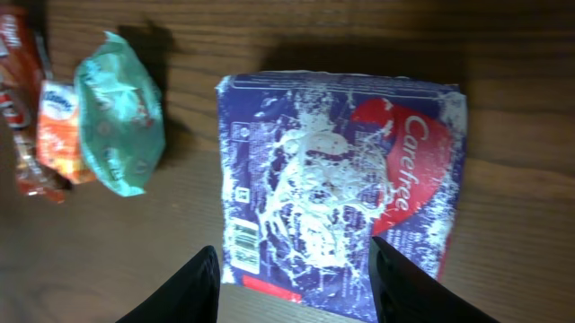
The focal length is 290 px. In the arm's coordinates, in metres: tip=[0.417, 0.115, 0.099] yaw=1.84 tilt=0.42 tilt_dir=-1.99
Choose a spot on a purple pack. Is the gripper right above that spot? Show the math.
Purple pack: at (342, 143)
Going straight down, the gripper lands at: (316, 219)
Error right in the image ≈ 0.010 m
Error up in the image ≈ 0.038 m
Image right, in the arm's axes = (cos(yaw), sin(yaw)) = (cos(1.84), sin(1.84)) = (-0.266, 0.964)
Image up, in the arm's axes = (-sin(yaw), cos(yaw)) = (-0.964, -0.266)
Move = error right × image right + error up × image up = 0.010 × (-0.266, 0.964) + 0.038 × (-0.964, -0.266) = (-0.039, 0.000) m
Goal = tip + move = (0.417, 0.115) + (-0.039, 0.000) = (0.378, 0.115) m
Length of the move = √((-0.039)² + 0.000²) = 0.039 m
Lined up (within 0.02 m)? 0.039 ≥ 0.02, so no
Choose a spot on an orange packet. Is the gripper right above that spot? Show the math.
Orange packet: at (58, 152)
Going straight down, the gripper lands at: (316, 219)
Error right in the image ≈ -0.215 m
Error up in the image ≈ 0.018 m
Image right, in the arm's axes = (cos(yaw), sin(yaw)) = (cos(1.84), sin(1.84)) = (-0.266, 0.964)
Image up, in the arm's axes = (-sin(yaw), cos(yaw)) = (-0.964, -0.266)
Move = error right × image right + error up × image up = -0.215 × (-0.266, 0.964) + 0.018 × (-0.964, -0.266) = (0.040, -0.212) m
Goal = tip + move = (0.417, 0.115) + (0.040, -0.212) = (0.457, -0.097) m
Length of the move = √(0.040² + (-0.212)²) = 0.216 m
Lined up (within 0.02 m)? 0.216 ≥ 0.02, so no
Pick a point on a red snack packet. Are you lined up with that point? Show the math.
Red snack packet: at (40, 180)
Going straight down, the gripper lands at: (316, 219)
Error right in the image ≈ -0.275 m
Error up in the image ≈ -0.015 m, after correcting for the viewing angle (in raw pixels, the point is above the landing spot)
Image right, in the arm's axes = (cos(yaw), sin(yaw)) = (cos(1.84), sin(1.84)) = (-0.266, 0.964)
Image up, in the arm's axes = (-sin(yaw), cos(yaw)) = (-0.964, -0.266)
Move = error right × image right + error up × image up = -0.275 × (-0.266, 0.964) + (-0.015) × (-0.964, -0.266) = (0.088, -0.261) m
Goal = tip + move = (0.417, 0.115) + (0.088, -0.261) = (0.505, -0.146) m
Length of the move = √(0.088² + (-0.261)²) = 0.275 m
Lined up (within 0.02 m)? 0.275 ≥ 0.02, so no
